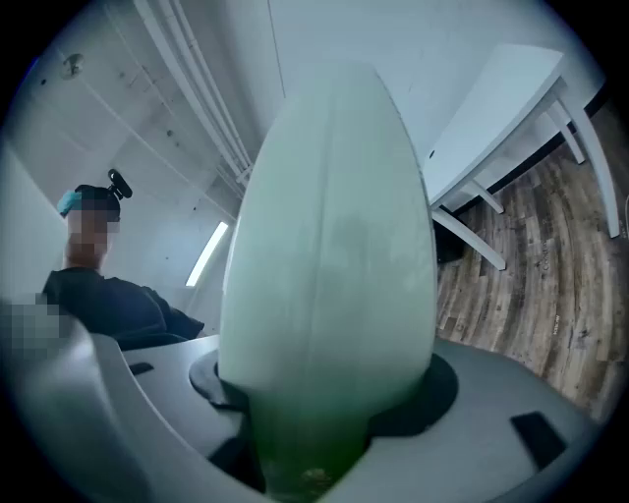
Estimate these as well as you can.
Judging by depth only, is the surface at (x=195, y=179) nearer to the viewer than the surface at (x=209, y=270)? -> yep
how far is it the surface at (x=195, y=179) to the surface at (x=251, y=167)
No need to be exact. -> 1.0 m
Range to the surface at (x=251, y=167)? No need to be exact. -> 1.9 m
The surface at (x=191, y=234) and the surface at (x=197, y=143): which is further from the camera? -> the surface at (x=191, y=234)
